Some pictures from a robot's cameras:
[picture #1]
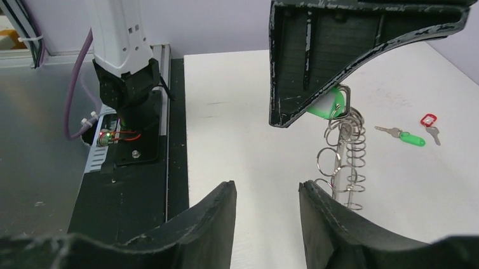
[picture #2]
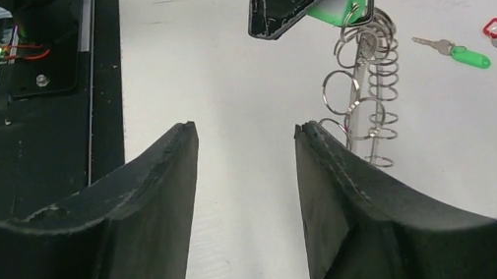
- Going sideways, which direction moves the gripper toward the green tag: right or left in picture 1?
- Right.
